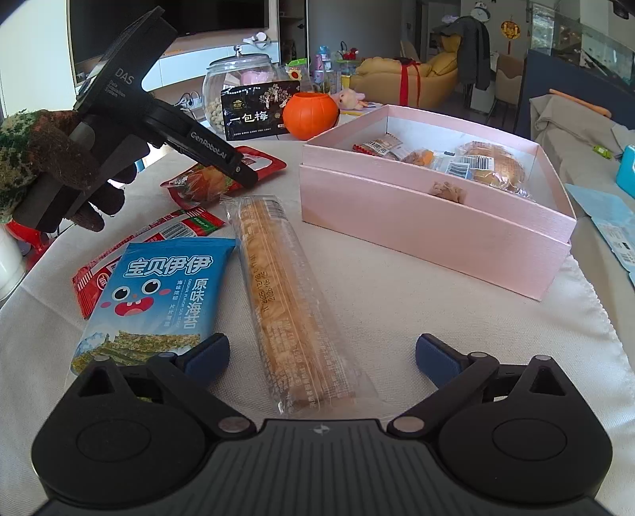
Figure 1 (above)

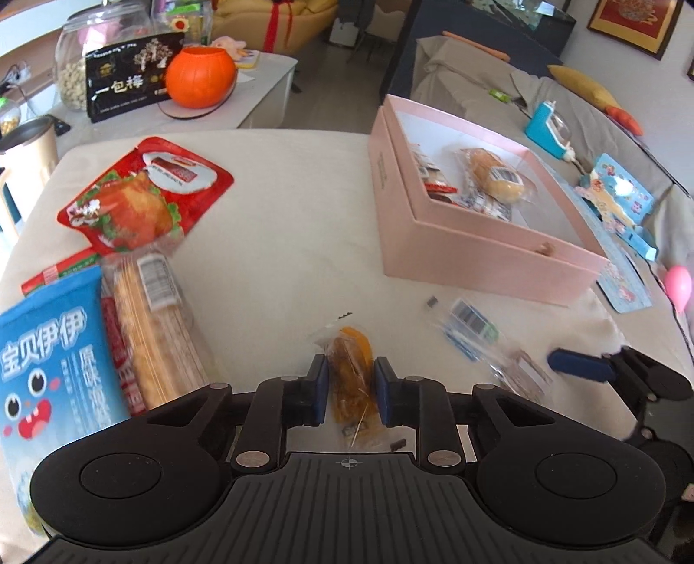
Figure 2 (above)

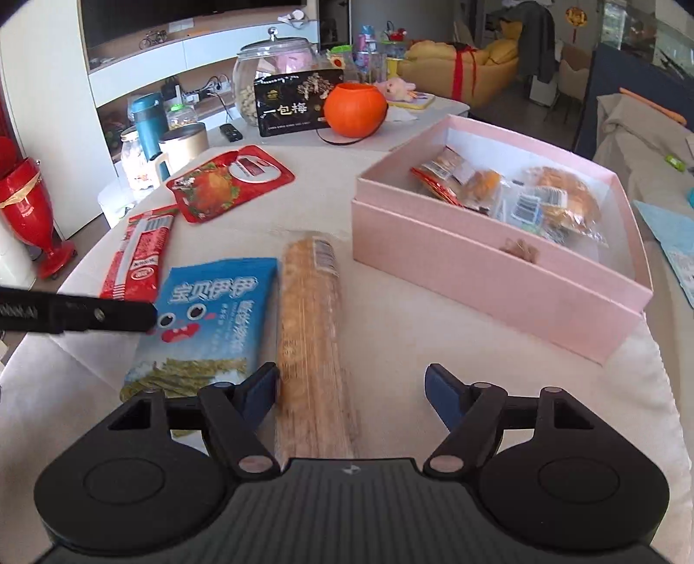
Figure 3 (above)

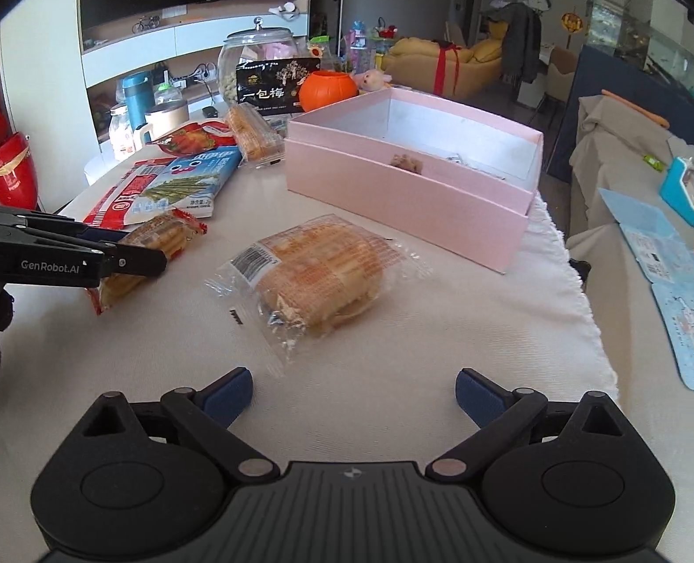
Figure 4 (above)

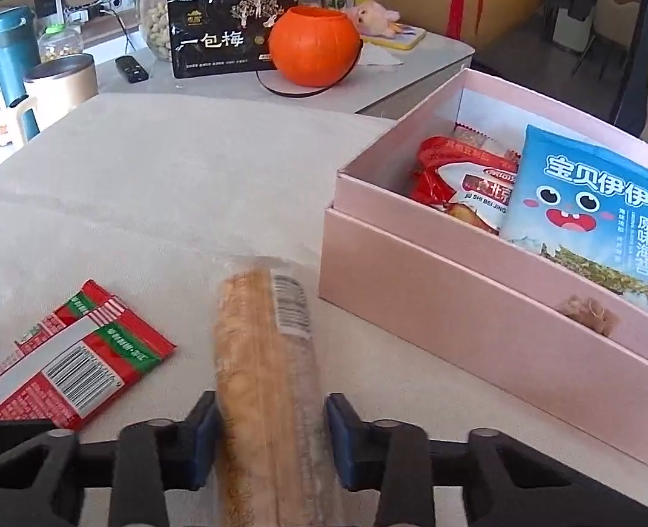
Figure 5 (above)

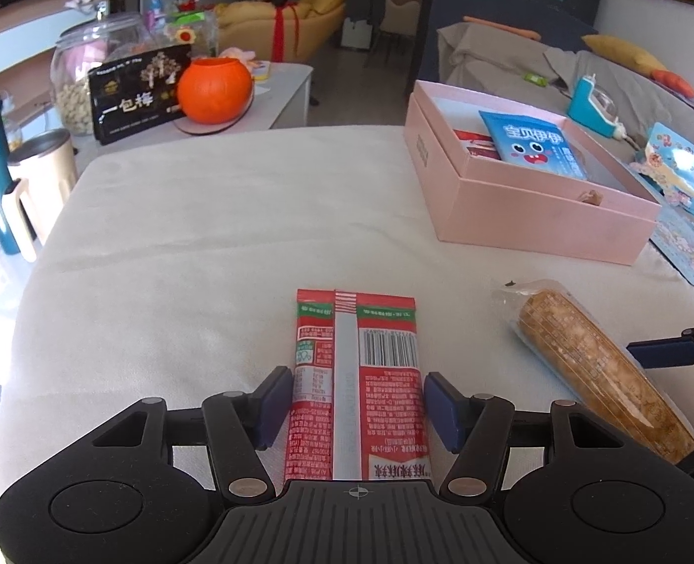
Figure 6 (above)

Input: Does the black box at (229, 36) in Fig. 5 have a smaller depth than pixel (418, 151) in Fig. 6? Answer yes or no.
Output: no
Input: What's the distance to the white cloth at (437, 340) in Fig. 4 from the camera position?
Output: 176 mm
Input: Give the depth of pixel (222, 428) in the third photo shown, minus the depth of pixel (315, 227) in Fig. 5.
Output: -186 mm
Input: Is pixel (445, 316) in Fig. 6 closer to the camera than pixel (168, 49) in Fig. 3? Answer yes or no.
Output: yes
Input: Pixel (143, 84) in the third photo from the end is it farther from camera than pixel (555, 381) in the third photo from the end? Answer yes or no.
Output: yes
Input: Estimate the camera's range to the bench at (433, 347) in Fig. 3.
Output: 185 mm
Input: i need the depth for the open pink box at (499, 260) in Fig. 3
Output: 169 mm
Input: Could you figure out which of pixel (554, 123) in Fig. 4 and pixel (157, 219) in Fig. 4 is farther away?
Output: pixel (554, 123) in Fig. 4
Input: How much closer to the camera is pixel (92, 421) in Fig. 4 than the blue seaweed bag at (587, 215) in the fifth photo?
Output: 139 mm
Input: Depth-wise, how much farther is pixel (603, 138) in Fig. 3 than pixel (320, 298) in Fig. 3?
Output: 971 mm
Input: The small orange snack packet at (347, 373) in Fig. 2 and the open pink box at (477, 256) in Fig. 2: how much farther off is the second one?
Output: 70 mm
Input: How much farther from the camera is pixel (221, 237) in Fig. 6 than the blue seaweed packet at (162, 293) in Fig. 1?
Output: 74 mm
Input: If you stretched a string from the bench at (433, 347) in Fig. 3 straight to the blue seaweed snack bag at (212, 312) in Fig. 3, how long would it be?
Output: 136 mm
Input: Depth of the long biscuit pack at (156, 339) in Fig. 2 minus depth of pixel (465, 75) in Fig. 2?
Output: -1242 mm
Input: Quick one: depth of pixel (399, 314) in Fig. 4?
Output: 190 mm
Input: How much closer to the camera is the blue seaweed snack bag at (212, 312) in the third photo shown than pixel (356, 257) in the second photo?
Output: 42 mm
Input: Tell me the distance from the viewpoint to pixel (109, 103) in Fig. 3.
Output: 1113 mm
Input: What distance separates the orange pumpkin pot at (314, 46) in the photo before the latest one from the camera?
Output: 650 mm
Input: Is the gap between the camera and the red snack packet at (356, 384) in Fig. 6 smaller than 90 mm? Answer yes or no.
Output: no
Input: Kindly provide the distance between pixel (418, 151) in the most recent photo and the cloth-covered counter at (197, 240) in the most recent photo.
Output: 209 mm
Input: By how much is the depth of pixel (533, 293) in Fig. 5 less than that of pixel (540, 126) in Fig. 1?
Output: 1018 mm
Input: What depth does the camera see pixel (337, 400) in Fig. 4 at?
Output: 150 mm
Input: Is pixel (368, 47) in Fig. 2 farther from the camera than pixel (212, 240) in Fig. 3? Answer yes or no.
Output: yes
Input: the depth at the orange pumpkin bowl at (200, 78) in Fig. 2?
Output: 485 mm
